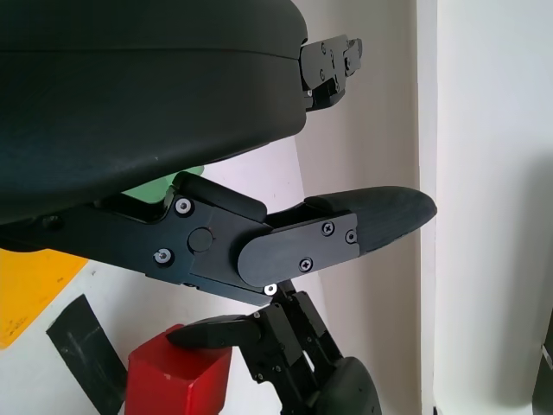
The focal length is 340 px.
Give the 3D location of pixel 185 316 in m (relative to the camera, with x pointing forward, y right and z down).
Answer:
(0.290, -0.078, 0.096)

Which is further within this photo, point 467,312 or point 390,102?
point 467,312

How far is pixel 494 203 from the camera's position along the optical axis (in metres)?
0.599

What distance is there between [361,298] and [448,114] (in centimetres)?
41.7

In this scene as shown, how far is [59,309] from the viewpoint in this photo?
0.179 meters

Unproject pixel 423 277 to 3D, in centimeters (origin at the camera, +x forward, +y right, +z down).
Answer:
(64.2, 28.1, 13.8)

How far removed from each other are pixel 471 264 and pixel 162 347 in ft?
2.157

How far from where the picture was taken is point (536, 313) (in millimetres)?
665

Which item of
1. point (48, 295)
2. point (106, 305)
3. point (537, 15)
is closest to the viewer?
point (48, 295)

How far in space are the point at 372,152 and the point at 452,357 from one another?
527 mm

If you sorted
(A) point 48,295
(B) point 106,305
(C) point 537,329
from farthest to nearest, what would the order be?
(C) point 537,329 → (B) point 106,305 → (A) point 48,295

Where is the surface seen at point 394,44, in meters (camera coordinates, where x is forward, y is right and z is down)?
(0.518, 0.182, -0.246)

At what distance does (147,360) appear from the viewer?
0.540ft

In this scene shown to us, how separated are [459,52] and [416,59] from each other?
0.075m

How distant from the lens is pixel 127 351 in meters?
0.222

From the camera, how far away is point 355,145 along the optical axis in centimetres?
60.7

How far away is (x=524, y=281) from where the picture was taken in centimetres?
64.4

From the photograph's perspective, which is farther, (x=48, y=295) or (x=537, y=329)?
(x=537, y=329)

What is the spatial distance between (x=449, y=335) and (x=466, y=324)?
0.149 feet

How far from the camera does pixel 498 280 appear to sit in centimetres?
65.8

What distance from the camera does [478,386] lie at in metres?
0.786

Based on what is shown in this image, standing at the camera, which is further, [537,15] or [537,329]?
[537,329]

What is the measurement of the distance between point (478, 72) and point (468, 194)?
20.7 cm
